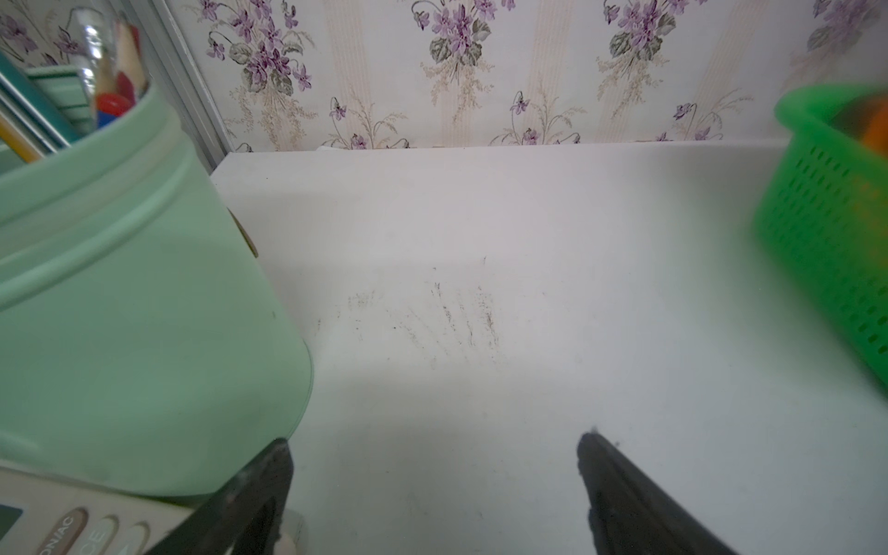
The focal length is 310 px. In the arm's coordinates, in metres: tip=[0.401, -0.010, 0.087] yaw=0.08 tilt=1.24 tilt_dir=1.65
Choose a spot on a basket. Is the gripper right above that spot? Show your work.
Basket: at (806, 234)
Where the gripper would land: (437, 506)
Offset right in the picture ~ 0.267 m
Offset up in the picture ~ 0.146 m
Picture right, in the arm's axes = (cos(yaw), sin(yaw)) = (cos(0.08), sin(0.08)) = (0.997, 0.080)
Picture up, in the arm's axes = (-sin(yaw), cos(yaw)) = (-0.080, 0.997)
Move = offset right * picture right + offset up * picture up = 0.267 * (0.997, 0.080) + 0.146 * (-0.080, 0.997) = (0.255, 0.167) m
New position = tip + move = (0.401, -0.010) + (0.255, 0.167) = (0.656, 0.157) m
Distance to move = sqrt(0.255**2 + 0.167**2) = 0.305 m
Lined up (within 0.02 m)? 0.305 >= 0.02, so no
